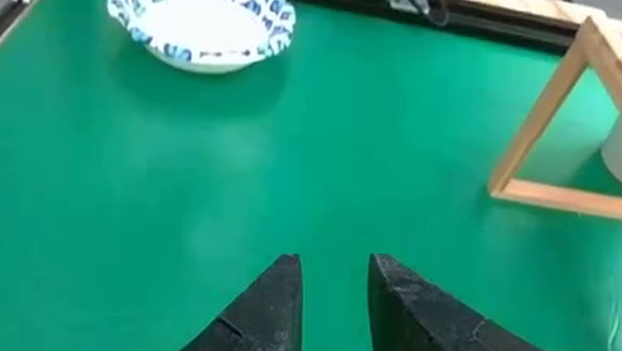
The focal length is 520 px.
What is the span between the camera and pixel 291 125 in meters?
0.479

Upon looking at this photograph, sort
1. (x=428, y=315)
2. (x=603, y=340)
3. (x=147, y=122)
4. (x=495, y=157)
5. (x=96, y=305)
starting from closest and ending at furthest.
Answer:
(x=428, y=315)
(x=96, y=305)
(x=603, y=340)
(x=147, y=122)
(x=495, y=157)

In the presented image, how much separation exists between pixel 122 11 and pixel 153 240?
0.816 feet

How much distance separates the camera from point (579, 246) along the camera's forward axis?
43.9 centimetres

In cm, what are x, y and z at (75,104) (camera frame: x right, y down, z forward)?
(-20.2, -6.1, 44.3)

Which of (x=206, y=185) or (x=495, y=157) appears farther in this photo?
(x=495, y=157)

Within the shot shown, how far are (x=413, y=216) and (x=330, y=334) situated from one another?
0.135 m

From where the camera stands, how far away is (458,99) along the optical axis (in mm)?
565

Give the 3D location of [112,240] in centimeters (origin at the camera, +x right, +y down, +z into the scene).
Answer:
(-13.7, 4.5, 35.3)

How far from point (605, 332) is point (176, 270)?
1.027 ft

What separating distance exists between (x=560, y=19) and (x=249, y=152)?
1.720 feet

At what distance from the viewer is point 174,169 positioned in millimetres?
411

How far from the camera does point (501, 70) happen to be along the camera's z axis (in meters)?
0.628

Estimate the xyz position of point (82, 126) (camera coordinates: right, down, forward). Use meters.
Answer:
(-0.189, -0.040, 0.425)

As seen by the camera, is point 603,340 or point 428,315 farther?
point 603,340

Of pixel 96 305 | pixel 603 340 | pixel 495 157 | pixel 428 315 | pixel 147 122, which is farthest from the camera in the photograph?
pixel 495 157

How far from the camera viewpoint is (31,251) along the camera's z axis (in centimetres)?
33.5

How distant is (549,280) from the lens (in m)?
0.406

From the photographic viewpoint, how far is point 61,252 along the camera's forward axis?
1.110ft

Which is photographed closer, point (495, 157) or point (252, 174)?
point (252, 174)

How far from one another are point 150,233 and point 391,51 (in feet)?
1.212

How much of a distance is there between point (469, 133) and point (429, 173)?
87 mm

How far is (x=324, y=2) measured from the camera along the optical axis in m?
0.652
